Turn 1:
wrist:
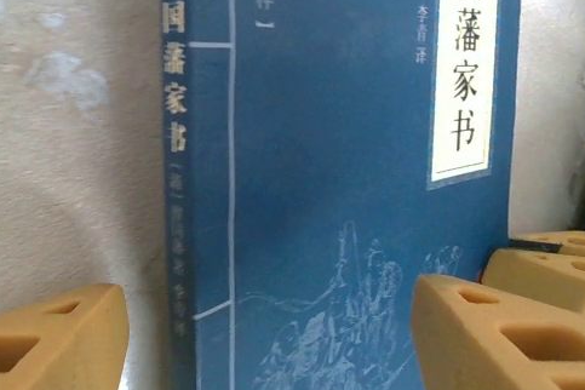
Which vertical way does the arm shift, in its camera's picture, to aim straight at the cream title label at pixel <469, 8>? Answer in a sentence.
Seen from the hand camera, aiming at the cream title label at pixel <469, 8> calls for a shift up.
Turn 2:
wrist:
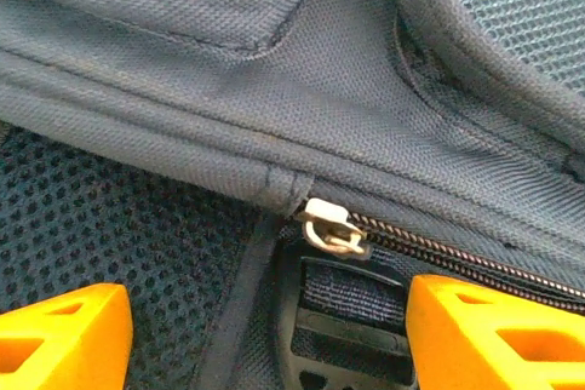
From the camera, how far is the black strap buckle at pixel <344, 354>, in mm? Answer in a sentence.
The z-distance from the camera to the black strap buckle at pixel <344, 354> is 96 millimetres.
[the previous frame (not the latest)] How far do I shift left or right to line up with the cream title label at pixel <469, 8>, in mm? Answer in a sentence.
To be in line with the cream title label at pixel <469, 8>, the fingertips should slide 62 millimetres right.
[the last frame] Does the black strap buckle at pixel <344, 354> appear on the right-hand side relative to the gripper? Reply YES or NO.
YES.
